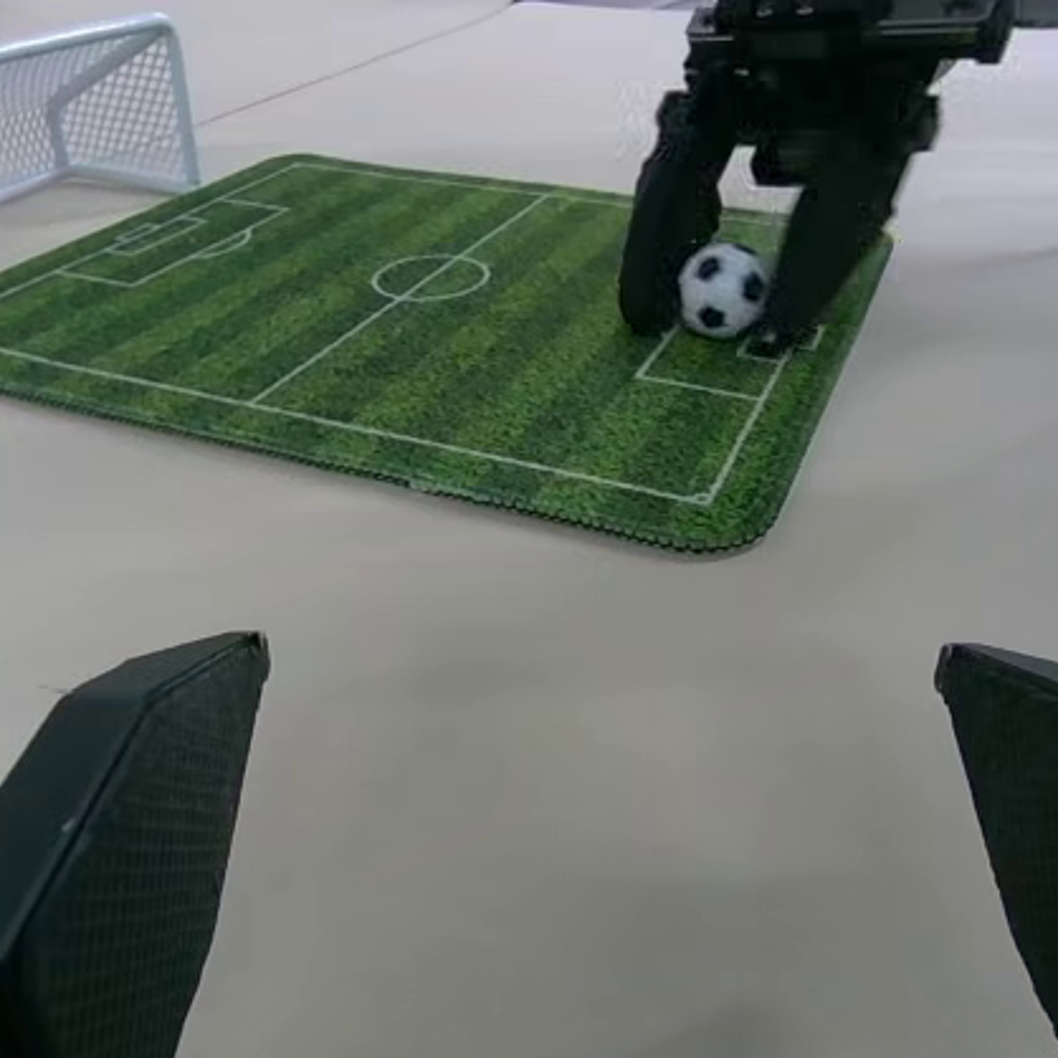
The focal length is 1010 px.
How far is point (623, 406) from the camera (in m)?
0.22
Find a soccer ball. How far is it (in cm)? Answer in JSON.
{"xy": [722, 279], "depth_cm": 24.0}
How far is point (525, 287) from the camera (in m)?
0.28
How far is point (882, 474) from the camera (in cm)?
19.5
